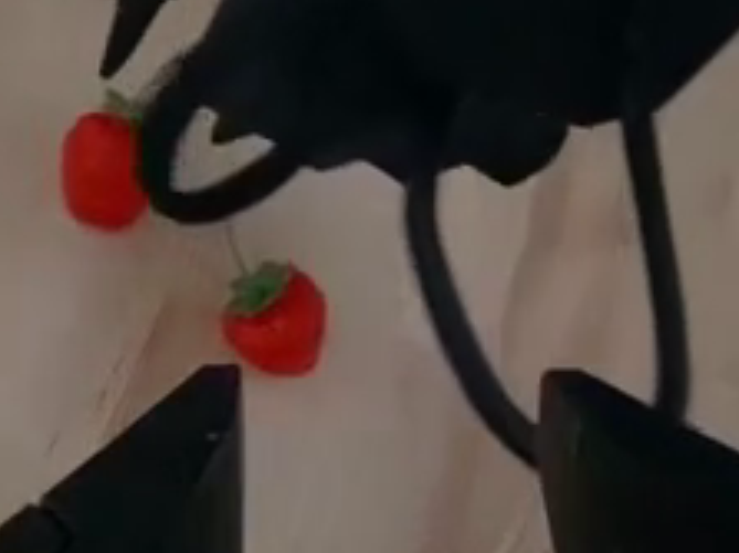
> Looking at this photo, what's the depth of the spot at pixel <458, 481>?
0.434 m
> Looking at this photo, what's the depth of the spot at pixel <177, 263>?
0.412 m
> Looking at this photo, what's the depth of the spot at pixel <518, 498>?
0.442 m
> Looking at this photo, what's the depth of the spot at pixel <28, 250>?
0.392 m
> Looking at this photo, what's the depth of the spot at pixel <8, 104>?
0.402 m
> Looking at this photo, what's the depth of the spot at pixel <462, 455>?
0.438 m
